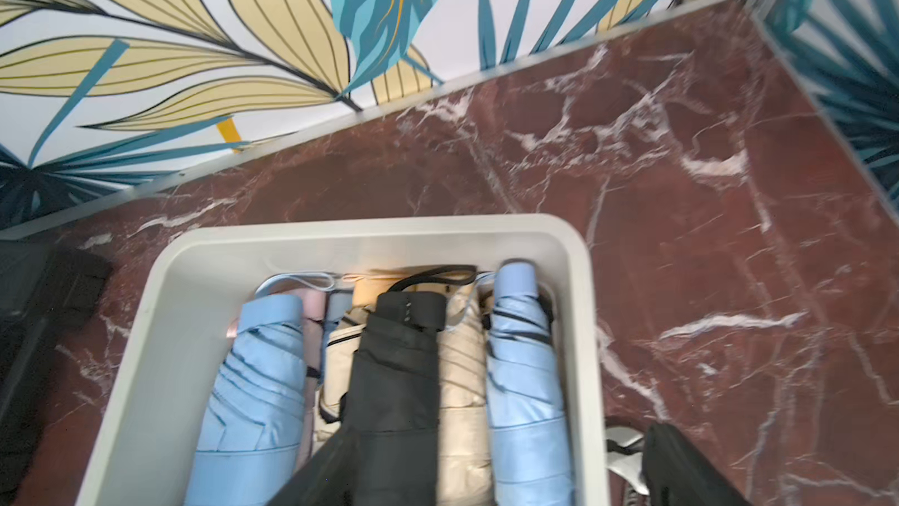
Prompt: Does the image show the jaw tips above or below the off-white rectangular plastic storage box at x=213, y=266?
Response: Below

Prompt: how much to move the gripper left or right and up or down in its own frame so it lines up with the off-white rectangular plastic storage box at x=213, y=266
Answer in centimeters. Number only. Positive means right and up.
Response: [-17.8, -3.4]

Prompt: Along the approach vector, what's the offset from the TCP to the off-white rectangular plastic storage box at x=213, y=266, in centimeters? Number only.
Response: 13.1

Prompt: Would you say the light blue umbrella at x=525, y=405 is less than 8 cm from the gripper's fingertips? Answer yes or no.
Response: No

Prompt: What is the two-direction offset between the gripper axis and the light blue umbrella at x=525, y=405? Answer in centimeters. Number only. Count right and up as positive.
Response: [1.2, -9.7]

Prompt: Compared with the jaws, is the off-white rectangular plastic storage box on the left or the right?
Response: left

